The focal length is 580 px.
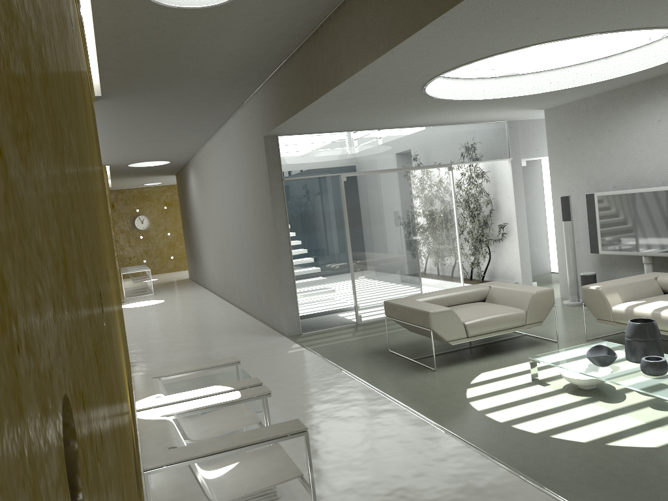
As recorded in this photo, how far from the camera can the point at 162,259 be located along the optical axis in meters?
21.8

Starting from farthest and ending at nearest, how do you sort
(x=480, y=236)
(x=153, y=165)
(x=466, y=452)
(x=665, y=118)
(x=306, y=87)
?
(x=153, y=165) > (x=480, y=236) > (x=665, y=118) > (x=306, y=87) > (x=466, y=452)

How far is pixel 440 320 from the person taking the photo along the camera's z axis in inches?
216

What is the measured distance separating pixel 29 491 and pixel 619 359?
4977 millimetres

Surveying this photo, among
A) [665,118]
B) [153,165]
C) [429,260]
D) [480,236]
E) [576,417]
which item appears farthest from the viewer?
[153,165]

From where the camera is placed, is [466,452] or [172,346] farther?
[172,346]

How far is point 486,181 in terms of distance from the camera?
9.15 m

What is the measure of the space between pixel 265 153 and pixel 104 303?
6.29 m

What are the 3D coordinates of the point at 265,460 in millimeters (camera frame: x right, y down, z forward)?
(-357, 1091, 3001)

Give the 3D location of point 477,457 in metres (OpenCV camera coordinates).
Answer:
(0.89, 1.28, 3.59)

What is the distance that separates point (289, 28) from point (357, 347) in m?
3.57

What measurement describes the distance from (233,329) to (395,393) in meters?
4.36

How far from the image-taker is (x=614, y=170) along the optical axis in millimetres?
7215

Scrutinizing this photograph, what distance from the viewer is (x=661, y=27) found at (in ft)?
14.2

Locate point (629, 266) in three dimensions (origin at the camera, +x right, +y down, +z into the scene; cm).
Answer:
(367, 20, 718)

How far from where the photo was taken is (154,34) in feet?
16.4

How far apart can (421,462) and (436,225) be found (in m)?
5.32

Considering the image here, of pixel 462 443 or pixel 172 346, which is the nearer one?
pixel 462 443

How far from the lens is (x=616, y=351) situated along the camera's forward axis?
4.77 m

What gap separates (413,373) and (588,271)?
12.0ft

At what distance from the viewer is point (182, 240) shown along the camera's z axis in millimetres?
21994

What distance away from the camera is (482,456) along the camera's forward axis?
3590mm
